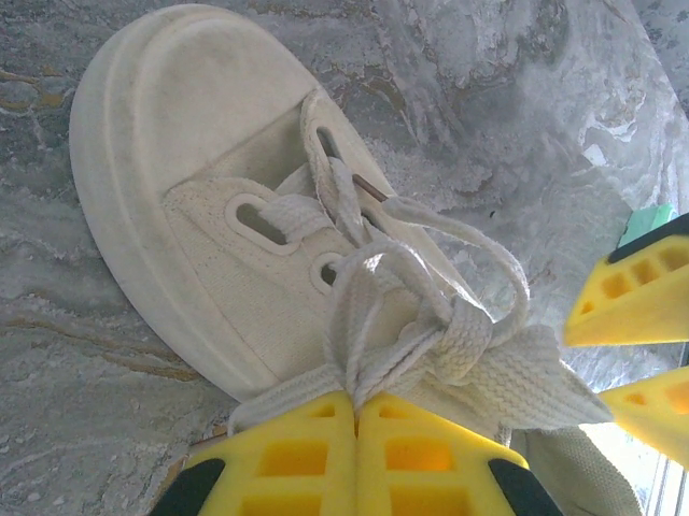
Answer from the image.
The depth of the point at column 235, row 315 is 0.123m.
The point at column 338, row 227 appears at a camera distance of 0.130m.
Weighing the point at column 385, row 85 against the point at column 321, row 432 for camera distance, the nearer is the point at column 321, row 432.
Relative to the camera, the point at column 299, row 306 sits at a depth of 0.123m.
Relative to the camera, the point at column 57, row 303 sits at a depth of 0.137m.
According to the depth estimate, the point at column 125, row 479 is 0.140m from the camera.
